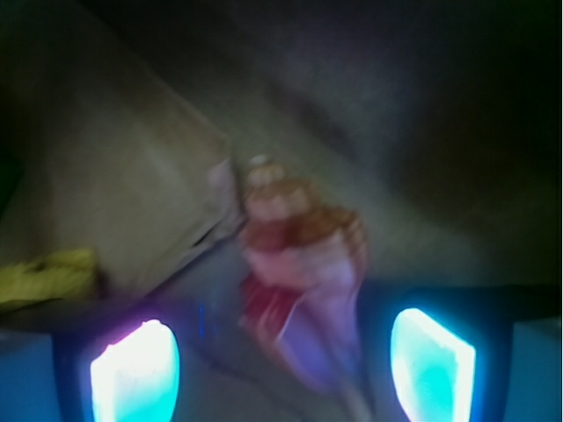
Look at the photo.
**Question:** From the viewpoint of this shot, is the surface at column 443, row 113 under 3.6 cm away?
**Answer:** no

**Question:** From the camera, how far is the surface at column 17, row 201? Tell me briefly.
**Answer:** About 7.9 cm.

**Question:** Report the depth value at the surface at column 38, row 25. Answer in a sentence.
**Answer:** That's 7.7 cm.

**Question:** How far does the surface at column 344, row 120 lie from the point of view of this shot? Answer in a sentence.
**Answer:** Its depth is about 8.5 cm.

**Question:** Compute the depth of the surface at column 189, row 339 in camera coordinates. Answer in a sentence.
**Answer:** It's about 8.6 cm away.

